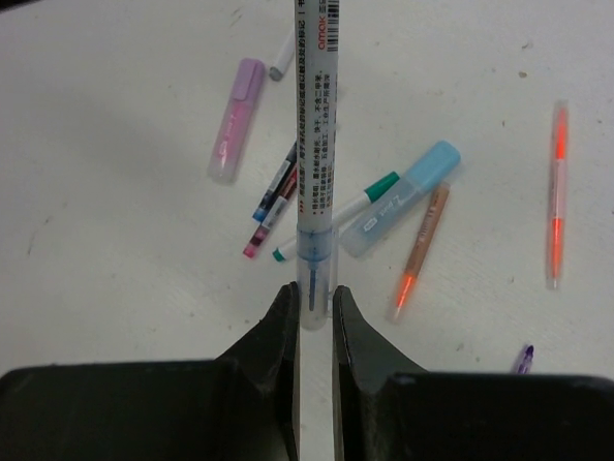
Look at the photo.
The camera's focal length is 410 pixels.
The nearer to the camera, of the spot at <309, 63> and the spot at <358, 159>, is the spot at <309, 63>.
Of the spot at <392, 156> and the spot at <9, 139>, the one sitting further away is the spot at <9, 139>.
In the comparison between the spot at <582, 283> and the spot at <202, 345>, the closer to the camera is the spot at <582, 283>.
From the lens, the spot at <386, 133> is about 35 cm away.
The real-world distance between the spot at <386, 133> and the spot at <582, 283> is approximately 19 cm.
